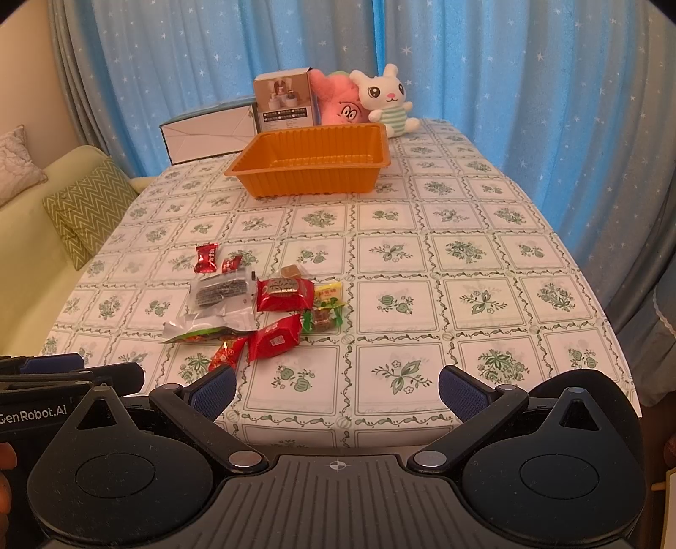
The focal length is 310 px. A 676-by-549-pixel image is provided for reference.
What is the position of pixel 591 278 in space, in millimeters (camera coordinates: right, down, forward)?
(1059, -53, 1001)

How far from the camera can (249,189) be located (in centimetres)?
51.9

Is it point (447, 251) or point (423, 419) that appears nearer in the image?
point (423, 419)

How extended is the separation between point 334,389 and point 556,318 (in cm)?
26.1

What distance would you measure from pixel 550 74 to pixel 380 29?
20.13 inches

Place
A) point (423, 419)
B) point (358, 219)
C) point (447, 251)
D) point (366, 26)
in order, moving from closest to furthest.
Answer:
point (423, 419) → point (447, 251) → point (358, 219) → point (366, 26)

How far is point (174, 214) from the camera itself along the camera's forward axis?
1.785ft

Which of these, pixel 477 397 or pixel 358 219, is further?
pixel 358 219

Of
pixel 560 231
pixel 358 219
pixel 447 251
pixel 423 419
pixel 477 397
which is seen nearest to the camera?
pixel 477 397

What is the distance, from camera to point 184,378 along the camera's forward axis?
29.7 centimetres

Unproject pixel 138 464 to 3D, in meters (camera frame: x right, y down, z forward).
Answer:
(-0.040, 0.035, 0.047)

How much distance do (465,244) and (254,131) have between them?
22.95 inches

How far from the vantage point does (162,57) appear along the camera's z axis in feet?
2.80

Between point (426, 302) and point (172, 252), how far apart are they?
0.39 m

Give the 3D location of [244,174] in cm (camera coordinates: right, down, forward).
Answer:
(-14.9, -19.0, 47.3)

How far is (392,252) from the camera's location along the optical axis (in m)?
0.40

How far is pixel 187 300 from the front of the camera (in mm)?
376

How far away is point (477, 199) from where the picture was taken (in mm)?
480

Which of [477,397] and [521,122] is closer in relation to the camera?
[477,397]

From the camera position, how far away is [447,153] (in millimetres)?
608

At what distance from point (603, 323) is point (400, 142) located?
1.908 feet

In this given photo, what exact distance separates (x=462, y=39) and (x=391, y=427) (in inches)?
39.22

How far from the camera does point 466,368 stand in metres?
0.28
